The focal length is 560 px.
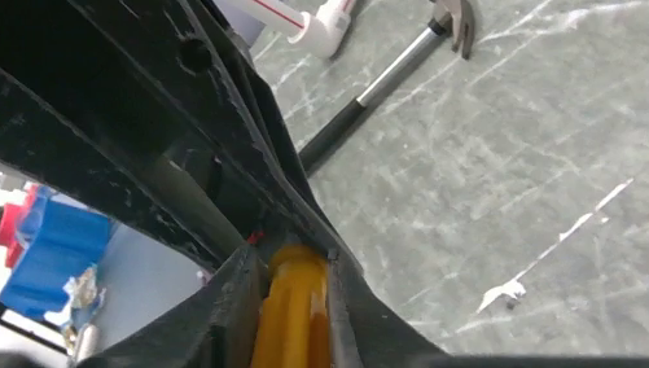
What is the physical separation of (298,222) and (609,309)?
0.684ft

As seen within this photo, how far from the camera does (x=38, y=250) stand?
912mm

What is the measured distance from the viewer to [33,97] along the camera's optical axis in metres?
0.124

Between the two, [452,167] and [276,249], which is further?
[452,167]

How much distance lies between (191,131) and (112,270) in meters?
0.817

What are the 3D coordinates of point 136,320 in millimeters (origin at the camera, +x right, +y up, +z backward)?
(-253, -184, -746)

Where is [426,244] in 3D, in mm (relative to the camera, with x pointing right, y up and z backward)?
(72, -43, -397)

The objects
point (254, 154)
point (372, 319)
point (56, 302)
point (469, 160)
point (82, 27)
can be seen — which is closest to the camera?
point (372, 319)

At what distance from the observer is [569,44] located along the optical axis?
0.359m

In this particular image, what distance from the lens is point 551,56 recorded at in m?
0.367

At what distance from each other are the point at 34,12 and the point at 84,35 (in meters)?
0.011

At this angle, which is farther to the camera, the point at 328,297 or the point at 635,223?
the point at 635,223

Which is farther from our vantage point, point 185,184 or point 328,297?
point 185,184

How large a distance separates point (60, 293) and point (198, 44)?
974 millimetres

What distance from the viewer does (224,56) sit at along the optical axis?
171 millimetres

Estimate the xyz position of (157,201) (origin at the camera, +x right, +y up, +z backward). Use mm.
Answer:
(-43, -5, -144)

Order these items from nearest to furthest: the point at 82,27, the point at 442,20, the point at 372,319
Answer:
the point at 372,319, the point at 82,27, the point at 442,20

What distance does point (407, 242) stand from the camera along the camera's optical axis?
0.413m

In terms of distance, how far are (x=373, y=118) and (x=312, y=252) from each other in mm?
344

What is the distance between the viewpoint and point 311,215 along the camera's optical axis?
158mm

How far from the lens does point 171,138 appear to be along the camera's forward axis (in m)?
0.147

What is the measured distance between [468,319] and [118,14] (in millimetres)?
292

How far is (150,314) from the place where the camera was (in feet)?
2.353
